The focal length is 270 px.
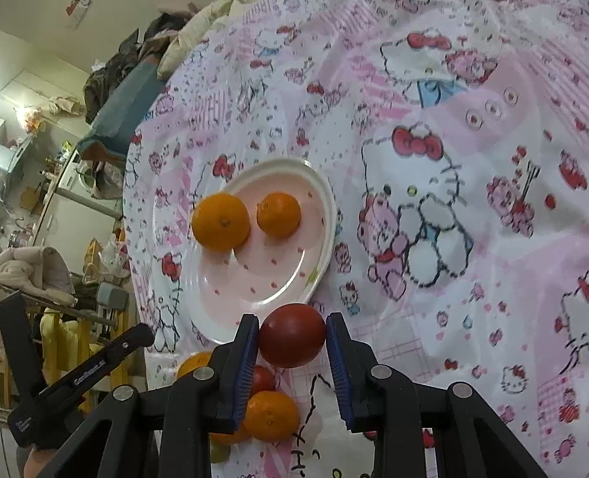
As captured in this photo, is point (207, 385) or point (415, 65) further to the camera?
point (415, 65)

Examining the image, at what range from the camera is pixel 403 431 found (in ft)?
0.16

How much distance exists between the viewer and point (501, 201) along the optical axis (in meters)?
0.15

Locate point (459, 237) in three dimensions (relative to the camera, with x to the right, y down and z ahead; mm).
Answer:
(112, -2, 161)

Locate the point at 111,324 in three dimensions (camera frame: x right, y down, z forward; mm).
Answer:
(-1017, 462, 1211)

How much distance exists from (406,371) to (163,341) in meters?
0.29

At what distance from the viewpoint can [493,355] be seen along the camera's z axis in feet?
0.38

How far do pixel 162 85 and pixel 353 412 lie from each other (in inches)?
35.59

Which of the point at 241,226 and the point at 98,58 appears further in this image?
the point at 98,58

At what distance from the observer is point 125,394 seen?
5.8cm

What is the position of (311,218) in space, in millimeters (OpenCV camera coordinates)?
(15, -19, 251)

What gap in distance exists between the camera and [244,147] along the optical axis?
1.140 ft

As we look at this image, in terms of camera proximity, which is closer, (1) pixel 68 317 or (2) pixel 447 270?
(2) pixel 447 270

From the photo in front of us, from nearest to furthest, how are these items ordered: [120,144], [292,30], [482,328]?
[482,328]
[292,30]
[120,144]

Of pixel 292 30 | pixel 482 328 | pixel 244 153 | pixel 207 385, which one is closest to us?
pixel 207 385

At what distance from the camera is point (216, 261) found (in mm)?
312

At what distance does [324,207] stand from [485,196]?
5.22 inches

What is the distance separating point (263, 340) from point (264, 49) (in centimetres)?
51.3

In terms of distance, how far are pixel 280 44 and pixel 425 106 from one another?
0.35 meters

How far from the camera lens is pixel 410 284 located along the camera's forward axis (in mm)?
171

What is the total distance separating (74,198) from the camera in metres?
1.94

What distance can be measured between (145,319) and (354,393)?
0.38 m

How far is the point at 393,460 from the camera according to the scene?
41mm
